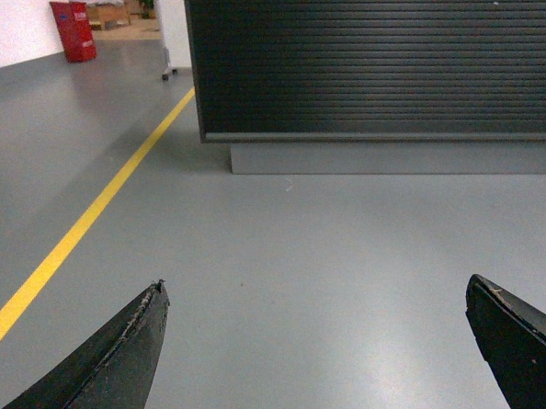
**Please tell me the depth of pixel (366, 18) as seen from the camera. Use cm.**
About 111.8 centimetres.

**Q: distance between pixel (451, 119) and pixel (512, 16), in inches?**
About 13.2 inches.

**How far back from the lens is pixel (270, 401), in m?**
About 0.661 metres.

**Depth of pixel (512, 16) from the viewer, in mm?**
About 1090 millimetres.

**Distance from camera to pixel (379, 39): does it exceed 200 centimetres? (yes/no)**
No.

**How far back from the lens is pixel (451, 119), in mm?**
About 1248 millimetres.

